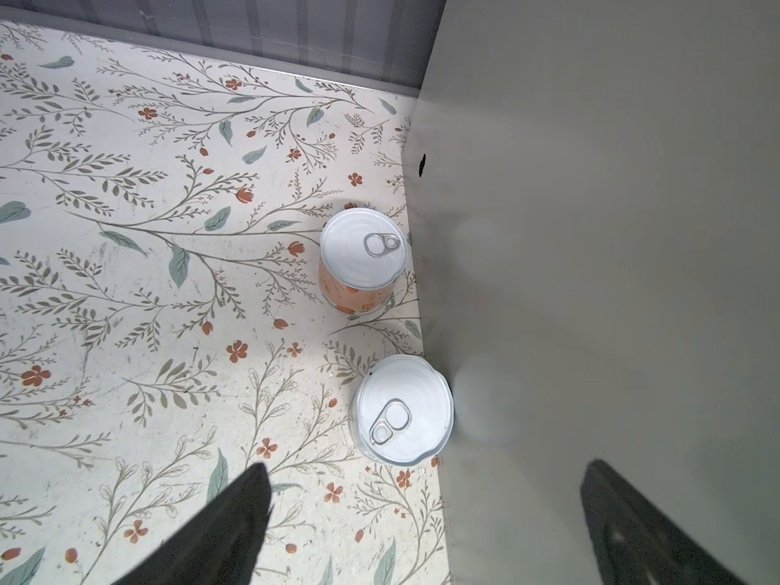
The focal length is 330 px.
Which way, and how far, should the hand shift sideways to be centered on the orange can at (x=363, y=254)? left 5.1 cm
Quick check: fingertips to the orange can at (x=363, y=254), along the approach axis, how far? 20.6 cm
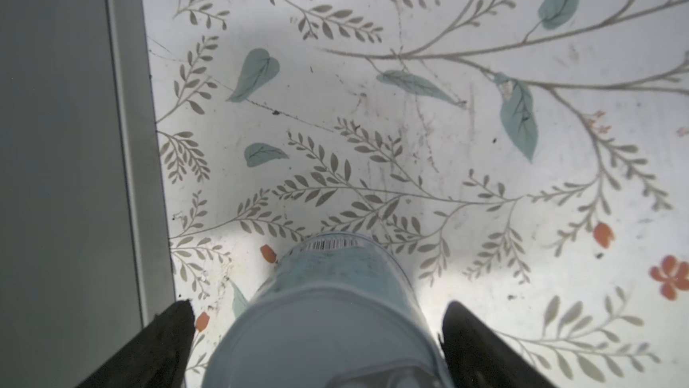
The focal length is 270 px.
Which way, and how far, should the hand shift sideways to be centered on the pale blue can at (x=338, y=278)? right 0.7 cm
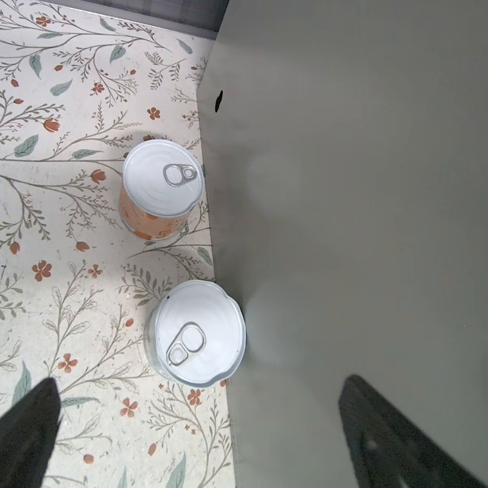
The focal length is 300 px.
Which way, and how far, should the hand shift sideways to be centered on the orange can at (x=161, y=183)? left 3.2 cm
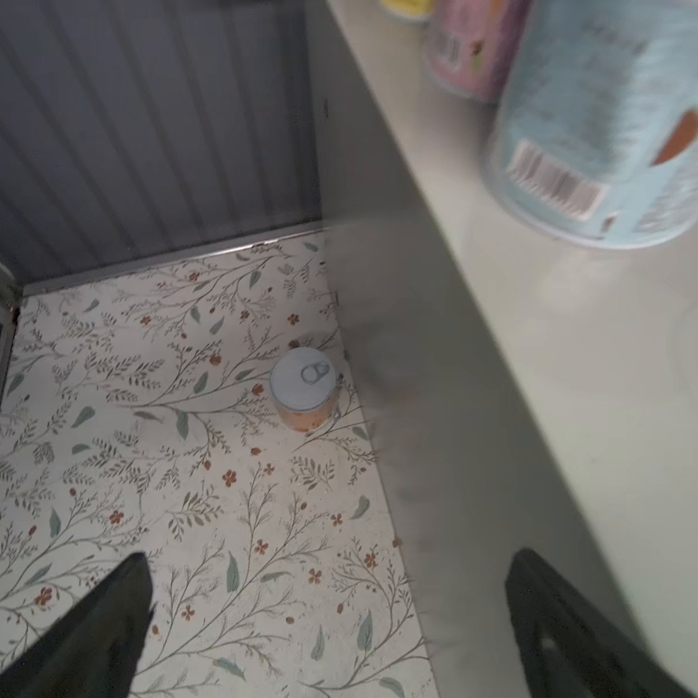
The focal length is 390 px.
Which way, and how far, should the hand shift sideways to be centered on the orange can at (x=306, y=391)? left 2.0 cm
